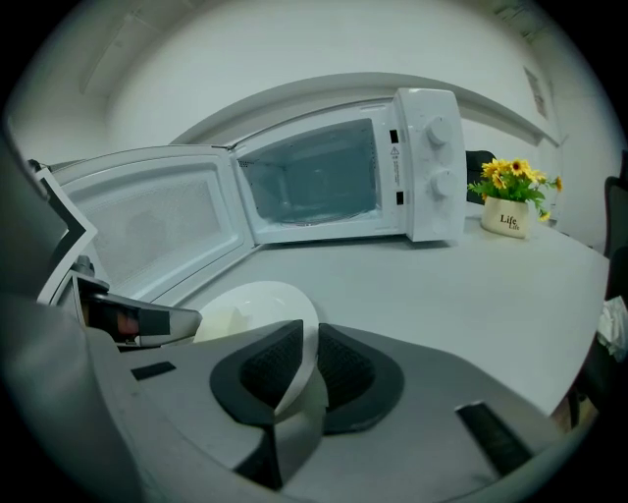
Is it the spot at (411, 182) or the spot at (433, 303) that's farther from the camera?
The spot at (411, 182)
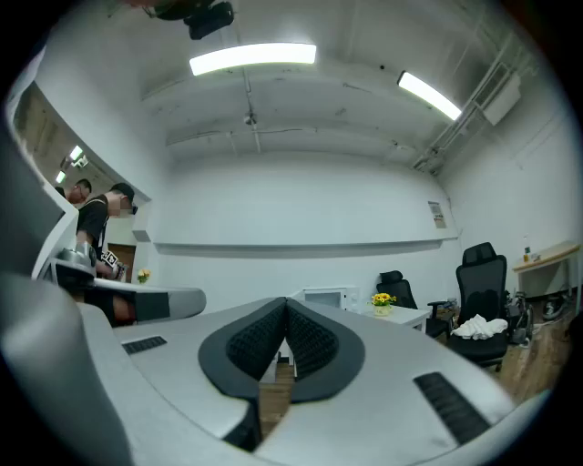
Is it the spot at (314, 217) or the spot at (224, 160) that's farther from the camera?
The spot at (224, 160)
